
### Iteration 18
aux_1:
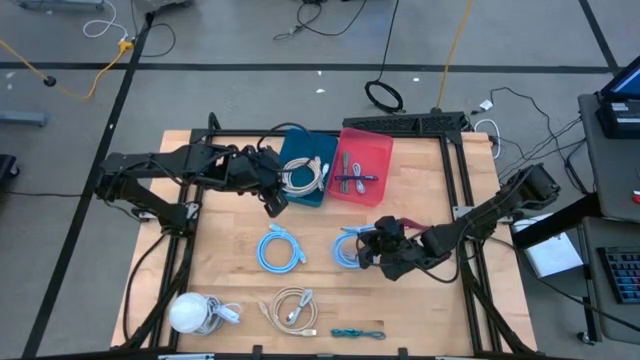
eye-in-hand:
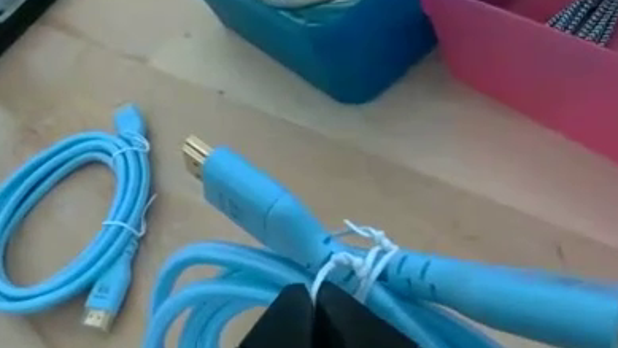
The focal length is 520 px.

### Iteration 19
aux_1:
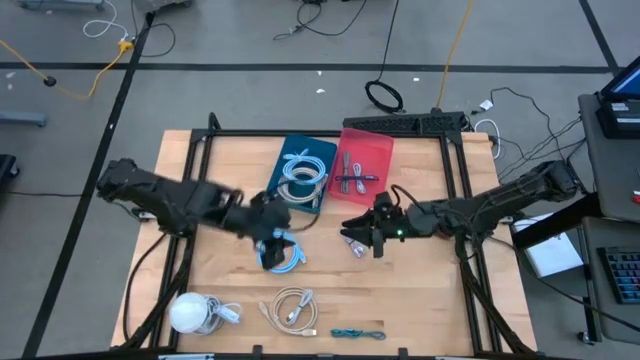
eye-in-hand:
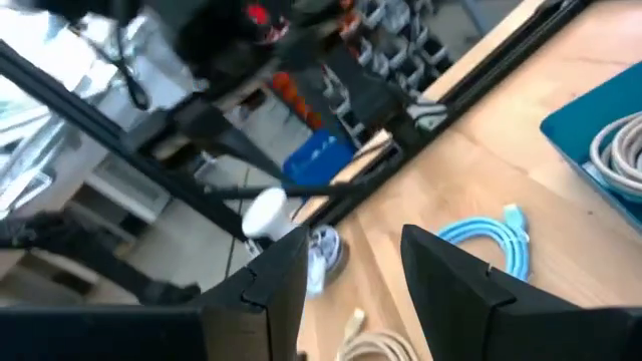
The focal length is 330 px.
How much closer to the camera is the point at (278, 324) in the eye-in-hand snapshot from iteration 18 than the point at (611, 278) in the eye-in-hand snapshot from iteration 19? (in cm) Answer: 20.2 cm
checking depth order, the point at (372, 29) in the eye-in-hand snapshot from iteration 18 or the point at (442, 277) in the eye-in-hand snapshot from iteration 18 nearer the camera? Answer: The point at (442, 277) in the eye-in-hand snapshot from iteration 18
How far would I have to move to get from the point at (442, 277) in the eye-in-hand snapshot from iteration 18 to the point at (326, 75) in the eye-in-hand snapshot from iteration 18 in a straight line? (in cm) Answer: 20.7 cm
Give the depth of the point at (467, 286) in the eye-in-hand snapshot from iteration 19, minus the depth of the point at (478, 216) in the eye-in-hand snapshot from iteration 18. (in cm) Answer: -17.7 cm
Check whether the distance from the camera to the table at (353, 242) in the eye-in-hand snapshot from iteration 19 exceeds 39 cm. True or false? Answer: True
